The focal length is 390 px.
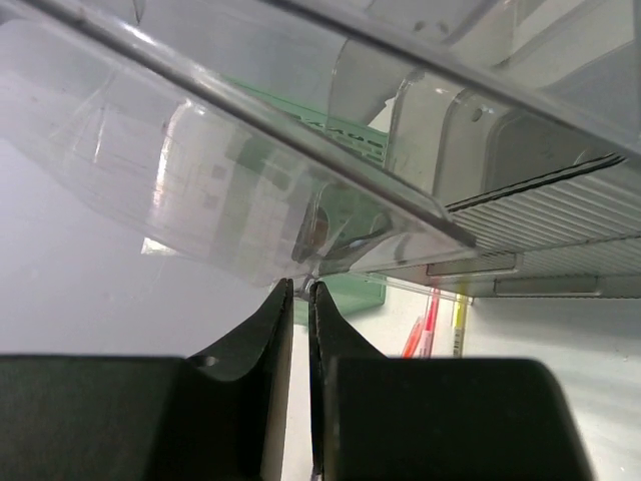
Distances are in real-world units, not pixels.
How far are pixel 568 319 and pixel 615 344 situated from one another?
0.03 meters

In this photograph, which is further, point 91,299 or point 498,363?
point 91,299

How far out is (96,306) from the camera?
2.817ft

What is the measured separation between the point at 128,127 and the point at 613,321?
0.28 m

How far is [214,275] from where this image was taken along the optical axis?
945mm

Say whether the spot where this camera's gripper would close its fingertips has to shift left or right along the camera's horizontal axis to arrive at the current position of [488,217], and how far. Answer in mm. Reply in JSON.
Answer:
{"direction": "right", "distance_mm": 54}

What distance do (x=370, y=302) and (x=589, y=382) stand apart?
0.958 ft

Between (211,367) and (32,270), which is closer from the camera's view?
(211,367)

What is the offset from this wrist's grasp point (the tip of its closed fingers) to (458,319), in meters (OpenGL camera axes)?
(0.133, -0.051, -0.213)

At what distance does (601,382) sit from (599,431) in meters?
0.03

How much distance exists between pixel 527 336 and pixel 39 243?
0.94 m

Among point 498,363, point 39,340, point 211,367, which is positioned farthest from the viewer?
point 39,340

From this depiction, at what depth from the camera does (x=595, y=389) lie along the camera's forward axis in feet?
0.76

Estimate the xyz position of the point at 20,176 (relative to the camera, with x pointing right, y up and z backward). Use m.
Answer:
(-0.648, 0.150, -0.837)

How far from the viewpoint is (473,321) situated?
345 millimetres

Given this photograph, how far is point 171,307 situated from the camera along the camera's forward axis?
90.8cm

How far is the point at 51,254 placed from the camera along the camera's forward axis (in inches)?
33.07

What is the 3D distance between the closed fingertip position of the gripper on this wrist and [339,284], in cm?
35.4

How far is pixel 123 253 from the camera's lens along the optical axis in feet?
2.92

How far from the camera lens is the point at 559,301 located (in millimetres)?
267

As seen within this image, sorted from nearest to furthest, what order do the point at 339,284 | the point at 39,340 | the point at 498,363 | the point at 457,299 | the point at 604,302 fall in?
the point at 498,363 → the point at 604,302 → the point at 457,299 → the point at 339,284 → the point at 39,340

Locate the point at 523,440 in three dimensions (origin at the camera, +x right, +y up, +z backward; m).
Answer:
(0.016, -0.015, -0.031)

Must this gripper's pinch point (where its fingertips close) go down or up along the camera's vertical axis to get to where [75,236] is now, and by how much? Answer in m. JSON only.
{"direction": "up", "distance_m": 0.037}

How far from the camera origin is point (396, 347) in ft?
1.50

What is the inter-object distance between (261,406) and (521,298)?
0.909 ft

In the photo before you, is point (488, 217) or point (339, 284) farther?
point (339, 284)

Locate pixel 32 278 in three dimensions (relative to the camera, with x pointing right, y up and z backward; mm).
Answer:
(-611, -67, -821)
